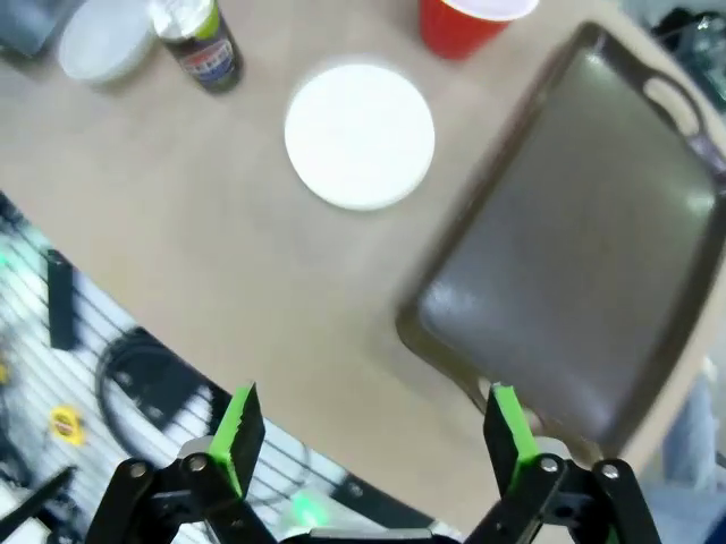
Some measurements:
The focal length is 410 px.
Work out how far the surface at (433, 52) is from the camera's viewpoint. (in centimetres) Tell me briefly.
34.4 cm.
Work out how far the surface at (114, 376) is from the camera's viewpoint. (in centimetres) Tell me briefly.
48.9 cm.
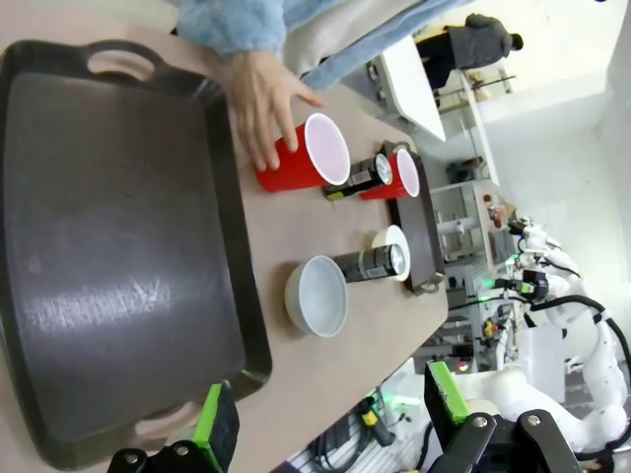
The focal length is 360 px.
Work out how far the cup located at (301, 159) is from the camera's viewpoint. (in centimetres) Tell me briefly.
42.8 cm.
Work out how far the surface at (78, 94) is from the camera's viewpoint. (in centimetres) Tell me briefly.
28.6 cm.
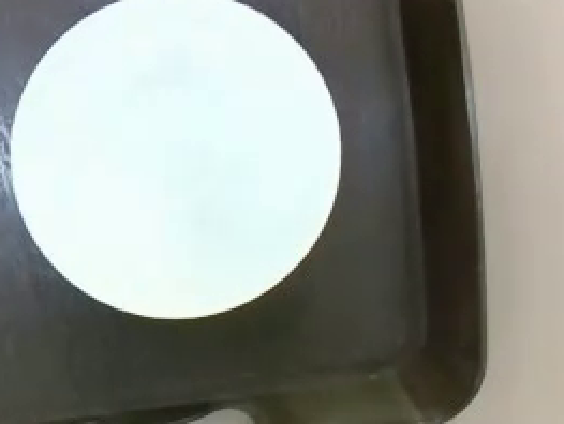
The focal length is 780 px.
Work out how far the surface at (217, 161) is from the camera's viewpoint. (in centimetres) Tell me briefly.
26.5 cm.
Work out how far the bowl located at (174, 155) is from the camera's viewpoint. (in centimetres) Tell me briefly.
26.3 cm.
